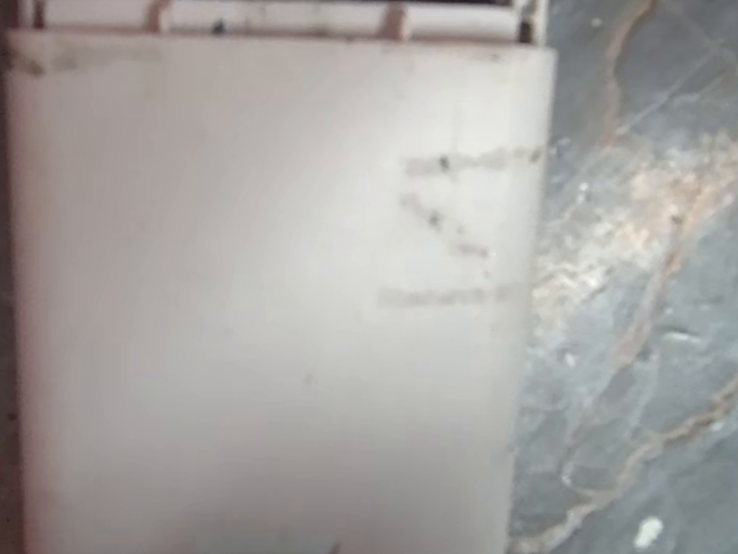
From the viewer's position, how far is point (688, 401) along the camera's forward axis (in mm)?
100

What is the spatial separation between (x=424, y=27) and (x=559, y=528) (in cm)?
6.4

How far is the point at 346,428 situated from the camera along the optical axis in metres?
0.076

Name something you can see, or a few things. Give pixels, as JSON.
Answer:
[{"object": "white remote control", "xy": [262, 313]}]

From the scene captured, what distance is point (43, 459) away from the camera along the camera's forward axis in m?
0.073

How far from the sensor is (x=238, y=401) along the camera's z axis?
0.073 metres

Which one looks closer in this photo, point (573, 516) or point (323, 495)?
point (323, 495)

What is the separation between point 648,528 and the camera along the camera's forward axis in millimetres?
103

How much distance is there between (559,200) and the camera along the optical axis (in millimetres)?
91

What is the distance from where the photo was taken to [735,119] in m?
0.092

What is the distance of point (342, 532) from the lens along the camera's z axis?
3.09 inches

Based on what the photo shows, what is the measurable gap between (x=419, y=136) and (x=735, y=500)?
66 mm

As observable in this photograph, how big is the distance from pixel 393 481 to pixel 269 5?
46 mm

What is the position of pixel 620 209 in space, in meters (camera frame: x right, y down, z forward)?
(0.029, -0.008, 0.093)

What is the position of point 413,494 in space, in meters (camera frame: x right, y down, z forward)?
(0.004, 0.021, 0.079)

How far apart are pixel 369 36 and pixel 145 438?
4.3 centimetres
